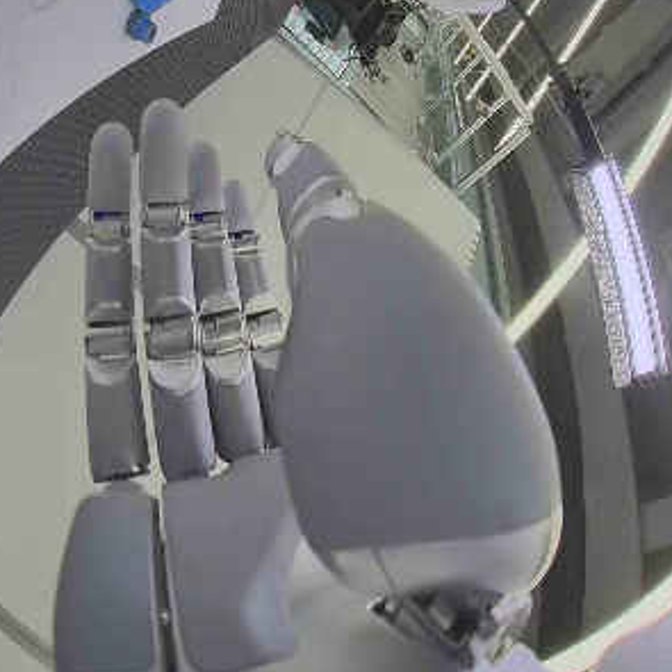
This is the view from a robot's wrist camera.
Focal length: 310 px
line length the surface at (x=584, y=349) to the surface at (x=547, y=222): 957 millimetres
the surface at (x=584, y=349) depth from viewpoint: 1907 millimetres
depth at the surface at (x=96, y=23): 119 millimetres
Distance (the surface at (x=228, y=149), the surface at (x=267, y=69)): 316 millimetres
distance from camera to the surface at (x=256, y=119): 1050 millimetres
